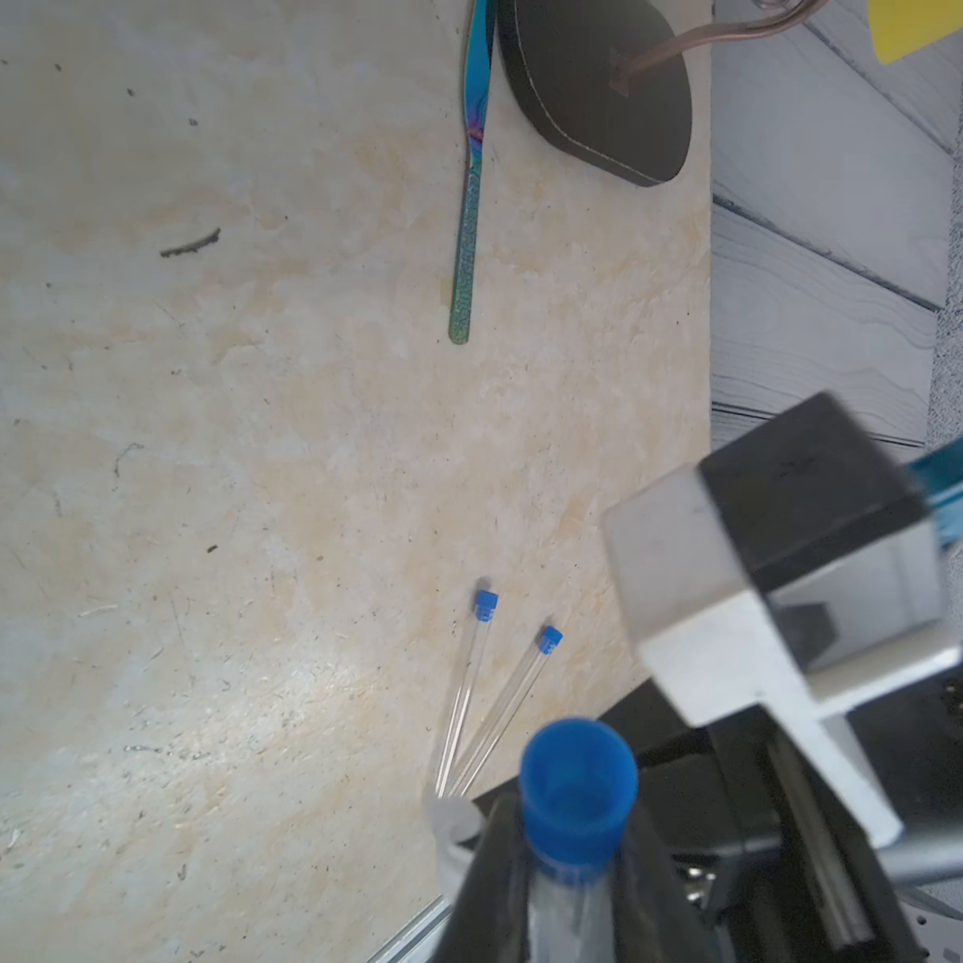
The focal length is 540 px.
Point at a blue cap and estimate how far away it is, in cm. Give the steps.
Position in the image: (603, 784)
Opposite edges: (522, 798), (635, 798)
Apparent size = 635 - 522 = 113 px
Physical size ≈ 1.5 cm
Depth = focal length · physical size / apparent size = 540 · 1.5 / 113 = 7.2 cm
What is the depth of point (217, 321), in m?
0.27
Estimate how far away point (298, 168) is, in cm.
28.3
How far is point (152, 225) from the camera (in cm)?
24.3
